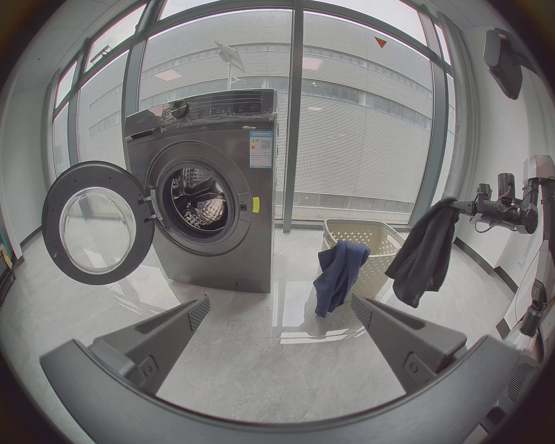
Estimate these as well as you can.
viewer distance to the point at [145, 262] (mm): 809
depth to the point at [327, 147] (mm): 1106
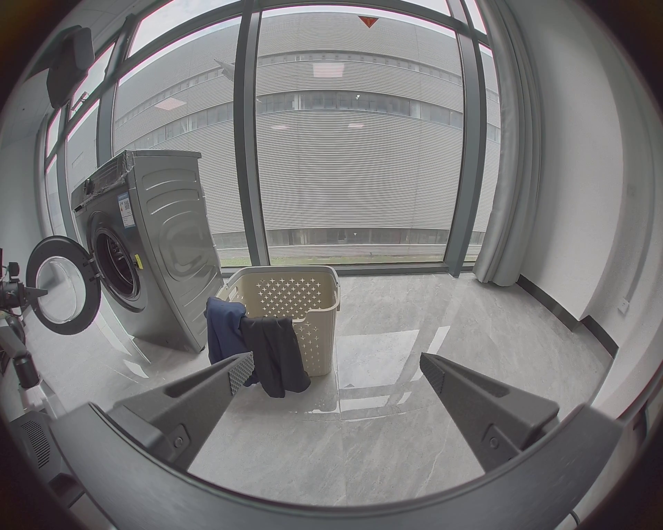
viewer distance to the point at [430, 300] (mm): 1021
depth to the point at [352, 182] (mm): 1089
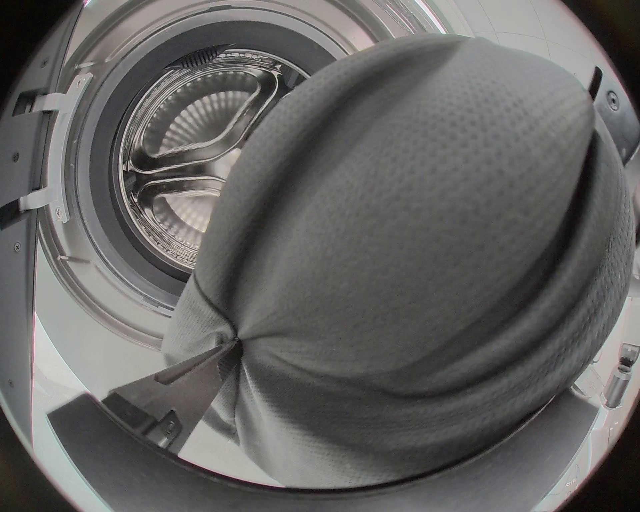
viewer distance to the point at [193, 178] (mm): 317
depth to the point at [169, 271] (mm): 169
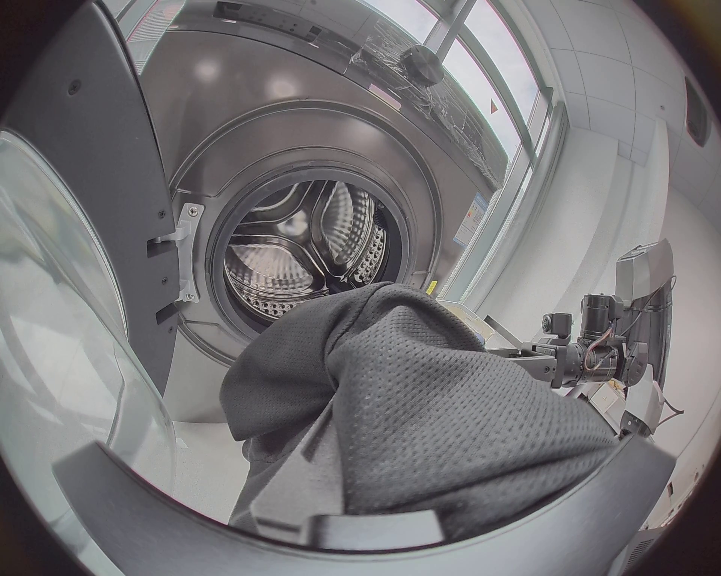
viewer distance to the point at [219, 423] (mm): 367
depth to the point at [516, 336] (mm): 1765
